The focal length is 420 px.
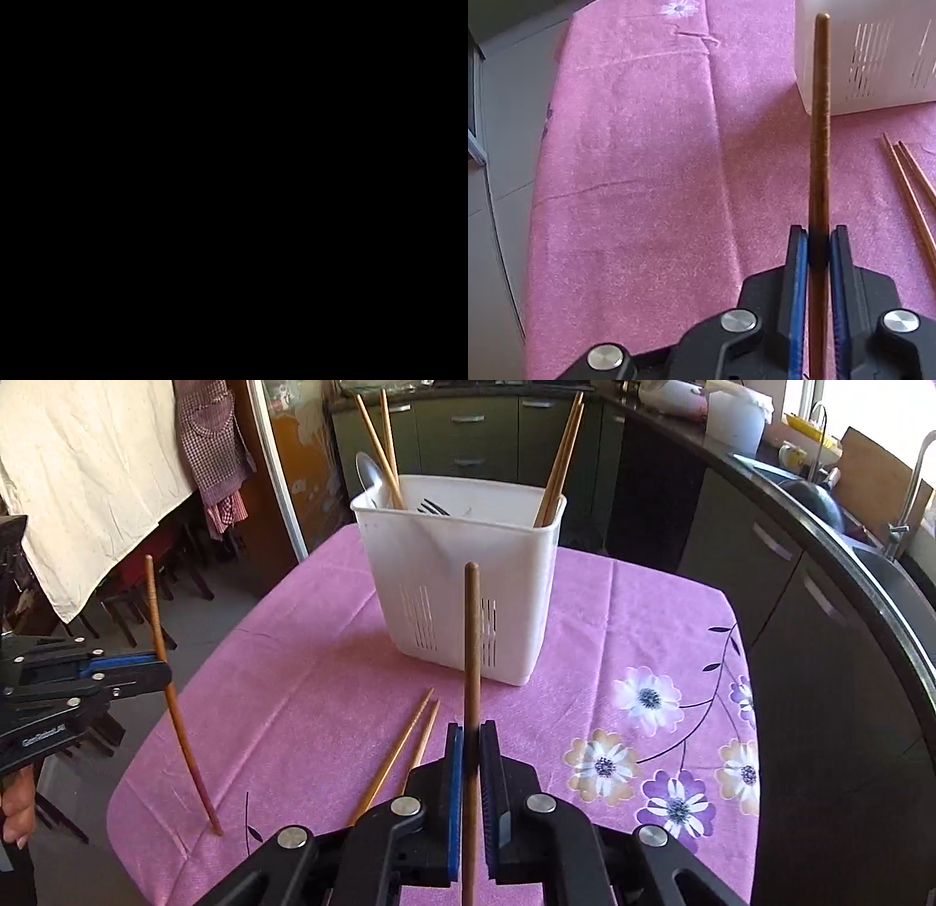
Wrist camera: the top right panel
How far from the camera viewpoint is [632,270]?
0.281 metres

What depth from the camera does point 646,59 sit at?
1.271 ft

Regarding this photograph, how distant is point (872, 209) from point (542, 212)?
24.4 centimetres

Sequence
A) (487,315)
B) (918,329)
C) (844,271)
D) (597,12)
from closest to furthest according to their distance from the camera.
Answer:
(918,329), (844,271), (597,12), (487,315)

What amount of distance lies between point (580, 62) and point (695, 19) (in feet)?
0.418

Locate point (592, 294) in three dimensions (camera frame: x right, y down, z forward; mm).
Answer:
(-77, 71, 275)

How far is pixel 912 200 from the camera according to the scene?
0.880ft

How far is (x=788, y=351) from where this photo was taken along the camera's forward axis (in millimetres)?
79

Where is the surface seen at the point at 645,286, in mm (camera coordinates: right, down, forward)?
(-39, 63, 273)

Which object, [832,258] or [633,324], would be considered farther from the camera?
[633,324]

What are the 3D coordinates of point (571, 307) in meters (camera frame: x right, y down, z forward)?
(-0.091, 0.080, 0.272)

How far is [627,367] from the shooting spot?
76 millimetres

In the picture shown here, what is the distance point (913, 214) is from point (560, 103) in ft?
1.028

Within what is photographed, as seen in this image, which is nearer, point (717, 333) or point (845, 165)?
point (717, 333)

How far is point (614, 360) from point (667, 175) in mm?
243

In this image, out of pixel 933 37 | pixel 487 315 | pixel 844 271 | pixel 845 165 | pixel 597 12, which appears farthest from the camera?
pixel 487 315

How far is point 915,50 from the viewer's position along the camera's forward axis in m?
0.260

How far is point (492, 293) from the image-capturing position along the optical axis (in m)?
1.073

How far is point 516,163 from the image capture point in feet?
4.274

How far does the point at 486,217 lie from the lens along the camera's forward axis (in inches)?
47.47

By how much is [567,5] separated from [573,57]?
4.796 feet

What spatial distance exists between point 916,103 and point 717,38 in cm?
19.7

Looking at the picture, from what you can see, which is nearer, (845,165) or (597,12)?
(845,165)
